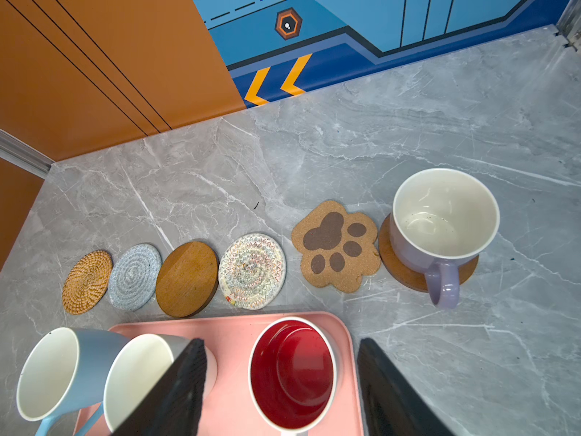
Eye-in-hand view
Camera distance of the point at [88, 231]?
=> 50.0 cm
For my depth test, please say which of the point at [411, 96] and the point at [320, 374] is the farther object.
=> the point at [411, 96]
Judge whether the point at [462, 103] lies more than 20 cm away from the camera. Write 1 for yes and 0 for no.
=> 1
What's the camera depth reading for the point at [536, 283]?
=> 27.2 cm
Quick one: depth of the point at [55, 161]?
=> 68.3 cm
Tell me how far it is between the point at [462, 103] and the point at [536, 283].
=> 25.7 cm
